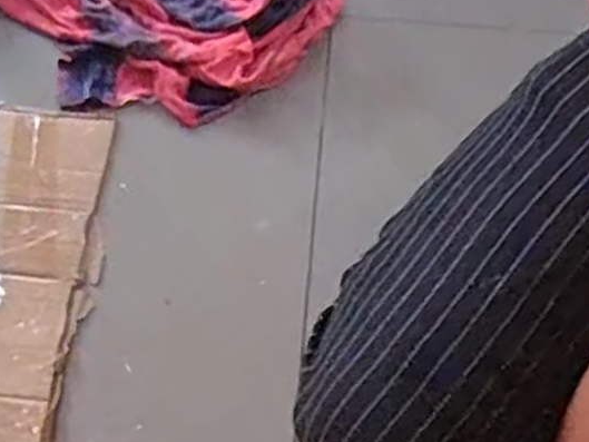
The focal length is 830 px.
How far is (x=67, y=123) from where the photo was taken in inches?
28.45

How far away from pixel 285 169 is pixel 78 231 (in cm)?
18.2

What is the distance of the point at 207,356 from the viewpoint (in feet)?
2.108

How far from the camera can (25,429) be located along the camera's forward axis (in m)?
0.587

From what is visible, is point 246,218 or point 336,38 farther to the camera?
point 336,38

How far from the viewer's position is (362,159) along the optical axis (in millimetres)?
731

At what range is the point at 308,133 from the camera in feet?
2.402

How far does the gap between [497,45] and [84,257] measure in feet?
1.374

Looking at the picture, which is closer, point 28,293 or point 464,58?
point 28,293

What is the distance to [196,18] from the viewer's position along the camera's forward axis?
76.0 cm

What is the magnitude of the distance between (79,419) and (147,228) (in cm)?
16.5

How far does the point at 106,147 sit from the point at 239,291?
171 mm

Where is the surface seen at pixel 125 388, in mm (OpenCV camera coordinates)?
(-127, 124, 618)

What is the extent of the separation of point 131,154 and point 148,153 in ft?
0.048

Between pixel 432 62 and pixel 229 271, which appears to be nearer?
pixel 229 271

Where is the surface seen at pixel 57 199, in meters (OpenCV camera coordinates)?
(-0.198, -0.018, 0.682)

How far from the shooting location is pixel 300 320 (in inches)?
26.04

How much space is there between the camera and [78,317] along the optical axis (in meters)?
0.635

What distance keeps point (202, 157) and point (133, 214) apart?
80 mm

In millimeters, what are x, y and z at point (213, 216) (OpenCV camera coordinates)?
(-69, -4, 695)

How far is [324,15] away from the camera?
77.8 centimetres
